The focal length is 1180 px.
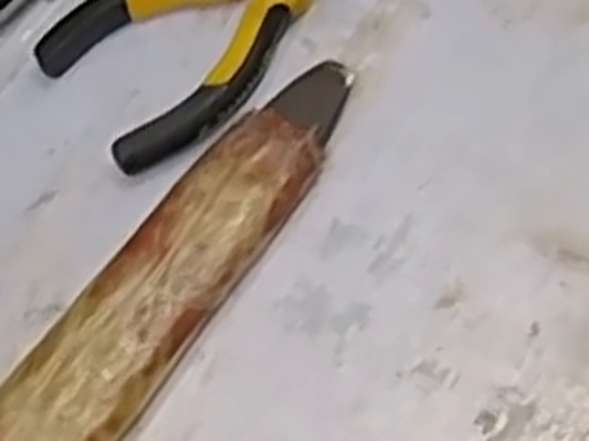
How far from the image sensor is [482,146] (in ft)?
1.379

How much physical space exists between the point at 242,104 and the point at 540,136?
0.356 ft

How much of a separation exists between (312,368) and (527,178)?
103 mm

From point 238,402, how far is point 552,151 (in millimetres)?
143

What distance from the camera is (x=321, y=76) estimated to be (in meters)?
0.426

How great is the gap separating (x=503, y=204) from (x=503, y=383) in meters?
0.065

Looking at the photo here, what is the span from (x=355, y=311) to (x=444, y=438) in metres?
0.050

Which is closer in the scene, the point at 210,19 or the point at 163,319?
the point at 163,319

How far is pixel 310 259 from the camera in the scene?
40.3cm

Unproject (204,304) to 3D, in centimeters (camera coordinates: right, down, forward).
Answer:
(-2.9, 2.7, 38.4)

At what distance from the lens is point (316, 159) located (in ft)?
1.327

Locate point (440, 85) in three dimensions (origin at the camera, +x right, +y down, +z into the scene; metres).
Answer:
(0.054, -0.050, 0.429)

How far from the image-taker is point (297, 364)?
0.387 m

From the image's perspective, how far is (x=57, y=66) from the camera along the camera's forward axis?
0.436 meters

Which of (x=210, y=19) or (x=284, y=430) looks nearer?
(x=284, y=430)

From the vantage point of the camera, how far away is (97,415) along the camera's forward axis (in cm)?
36.7

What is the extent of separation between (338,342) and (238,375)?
0.113 feet

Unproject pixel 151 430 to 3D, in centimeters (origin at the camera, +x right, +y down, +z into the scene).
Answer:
(-4.6, 6.7, 38.3)

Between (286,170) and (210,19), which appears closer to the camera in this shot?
(286,170)

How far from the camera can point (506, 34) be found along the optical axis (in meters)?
0.439

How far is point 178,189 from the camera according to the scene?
0.399 m
